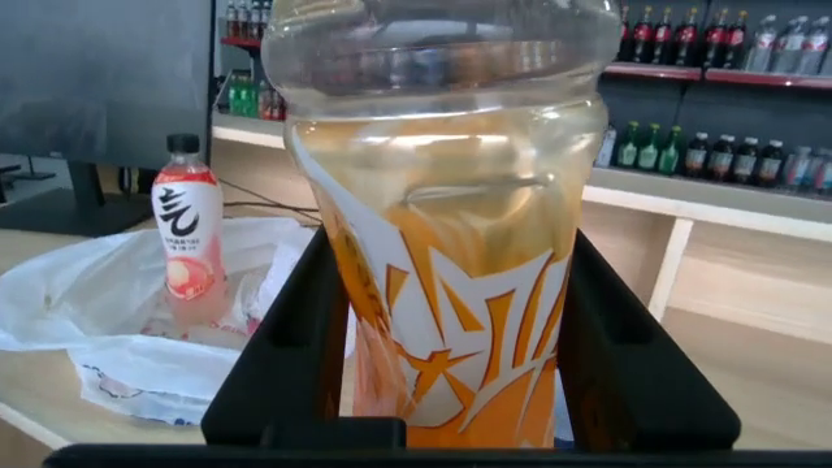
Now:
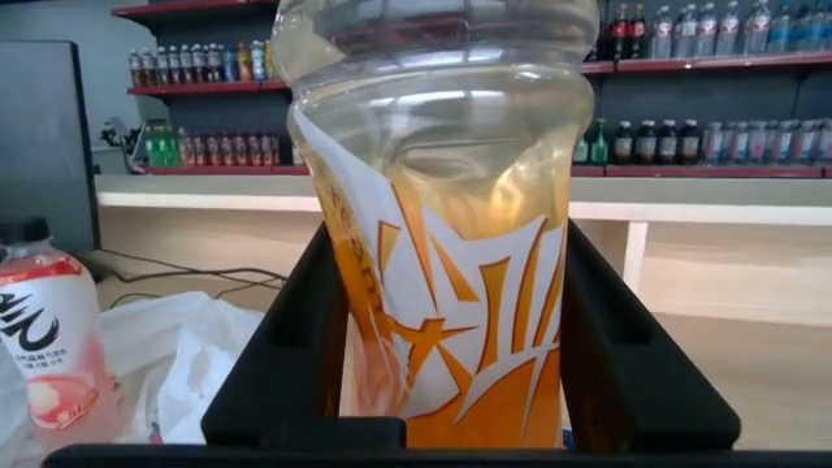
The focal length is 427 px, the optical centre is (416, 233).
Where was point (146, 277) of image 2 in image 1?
[241, 204]
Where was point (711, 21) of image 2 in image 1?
[822, 37]
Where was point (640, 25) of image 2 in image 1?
[739, 33]
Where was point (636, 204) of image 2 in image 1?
[685, 202]
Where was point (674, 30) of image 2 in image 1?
[776, 42]
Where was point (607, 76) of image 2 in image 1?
[692, 83]
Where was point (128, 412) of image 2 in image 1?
[230, 301]
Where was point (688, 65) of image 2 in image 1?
[787, 82]
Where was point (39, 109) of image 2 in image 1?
[180, 48]
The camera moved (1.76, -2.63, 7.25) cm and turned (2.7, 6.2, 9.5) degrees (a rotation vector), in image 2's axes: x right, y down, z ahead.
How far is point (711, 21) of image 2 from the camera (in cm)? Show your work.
In image 1: (822, 37)
Lens distortion: small
Corrected for the turn = (822, 37) rotated by (-2.7, -6.2, -9.5) degrees = (704, 22)
Shift in x = 704 − 711 = -7 px, too small to triangulate
Depth ≈ 158.9 cm
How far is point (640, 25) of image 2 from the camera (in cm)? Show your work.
In image 1: (739, 33)
Lens distortion: small
Corrected for the turn = (739, 33) rotated by (-2.7, -6.2, -9.5) degrees = (634, 27)
Shift in x = 634 − 640 = -6 px, too small to triangulate
Depth ≈ 164.8 cm
